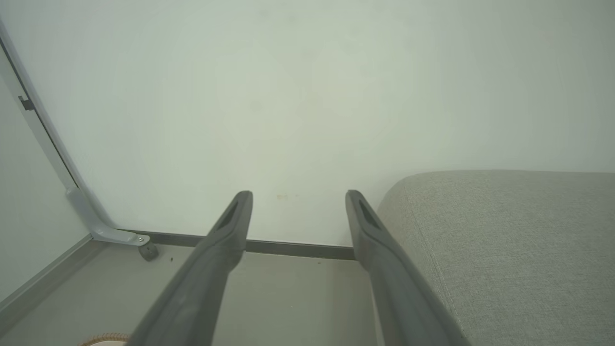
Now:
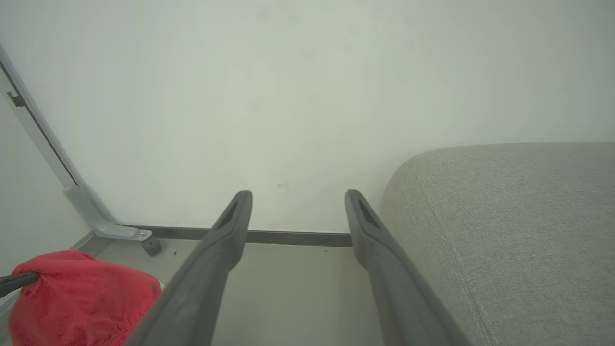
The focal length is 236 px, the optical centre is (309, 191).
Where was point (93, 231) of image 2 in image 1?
[91, 234]
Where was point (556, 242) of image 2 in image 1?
[526, 266]
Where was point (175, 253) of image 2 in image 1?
[171, 259]
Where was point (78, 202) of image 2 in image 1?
[78, 204]
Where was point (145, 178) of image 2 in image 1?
[147, 184]
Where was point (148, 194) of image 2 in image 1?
[149, 200]
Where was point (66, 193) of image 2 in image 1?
[67, 196]
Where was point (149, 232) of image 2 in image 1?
[146, 238]
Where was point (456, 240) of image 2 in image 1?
[440, 260]
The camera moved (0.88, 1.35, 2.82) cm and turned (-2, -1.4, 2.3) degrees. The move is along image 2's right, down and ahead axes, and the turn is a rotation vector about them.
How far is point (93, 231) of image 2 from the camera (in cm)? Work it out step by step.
Match in image 1: (91, 234)
Lens distortion: too large to triangulate
Estimated depth ≈ 73.7 cm
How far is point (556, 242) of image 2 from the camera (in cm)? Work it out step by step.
Match in image 1: (526, 266)
Lens distortion: too large to triangulate
Estimated depth ≈ 20.5 cm
